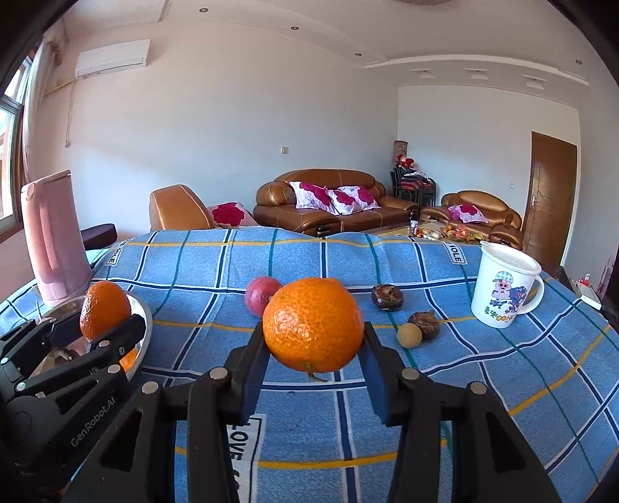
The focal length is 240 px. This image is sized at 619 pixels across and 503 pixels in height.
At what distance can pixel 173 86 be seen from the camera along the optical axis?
1.540 meters

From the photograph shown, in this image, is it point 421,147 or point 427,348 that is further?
point 421,147

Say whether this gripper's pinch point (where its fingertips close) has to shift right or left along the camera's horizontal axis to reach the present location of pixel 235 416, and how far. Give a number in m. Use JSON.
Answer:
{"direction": "left", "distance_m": 0.025}

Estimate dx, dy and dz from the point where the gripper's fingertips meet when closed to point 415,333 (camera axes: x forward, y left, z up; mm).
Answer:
(96, -107, -33)

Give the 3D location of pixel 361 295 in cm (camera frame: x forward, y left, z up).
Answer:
(32.2, -6.8, -3.9)

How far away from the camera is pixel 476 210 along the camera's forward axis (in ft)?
8.618

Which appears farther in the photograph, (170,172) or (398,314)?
(170,172)

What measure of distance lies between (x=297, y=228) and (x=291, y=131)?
1.471 m

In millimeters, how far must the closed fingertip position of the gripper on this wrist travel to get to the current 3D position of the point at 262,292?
142

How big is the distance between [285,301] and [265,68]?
310.8 centimetres

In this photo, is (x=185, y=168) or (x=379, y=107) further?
(x=379, y=107)

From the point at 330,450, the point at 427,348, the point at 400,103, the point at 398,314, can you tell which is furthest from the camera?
the point at 400,103

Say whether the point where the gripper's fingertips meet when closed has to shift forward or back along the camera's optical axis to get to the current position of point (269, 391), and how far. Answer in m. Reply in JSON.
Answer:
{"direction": "forward", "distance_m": 0.050}

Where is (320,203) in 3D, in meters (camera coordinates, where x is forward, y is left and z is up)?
(2.348, -0.088, 0.635)

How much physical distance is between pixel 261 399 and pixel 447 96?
15.732ft

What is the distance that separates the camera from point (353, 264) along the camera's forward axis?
339 millimetres

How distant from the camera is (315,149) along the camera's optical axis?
2904 millimetres

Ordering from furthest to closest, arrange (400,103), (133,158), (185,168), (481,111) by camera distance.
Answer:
1. (400,103)
2. (481,111)
3. (185,168)
4. (133,158)

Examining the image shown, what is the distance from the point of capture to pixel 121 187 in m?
1.624

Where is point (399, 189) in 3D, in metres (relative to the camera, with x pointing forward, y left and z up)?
(3.636, -1.462, 1.294)

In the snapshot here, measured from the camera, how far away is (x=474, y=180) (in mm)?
3052

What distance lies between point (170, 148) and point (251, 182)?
39.96 inches

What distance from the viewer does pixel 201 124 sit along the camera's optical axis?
1.928 meters

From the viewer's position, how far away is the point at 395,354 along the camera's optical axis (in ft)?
0.290

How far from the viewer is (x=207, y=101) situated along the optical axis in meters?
1.851

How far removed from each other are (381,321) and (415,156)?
445.3cm

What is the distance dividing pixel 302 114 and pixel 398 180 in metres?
1.972
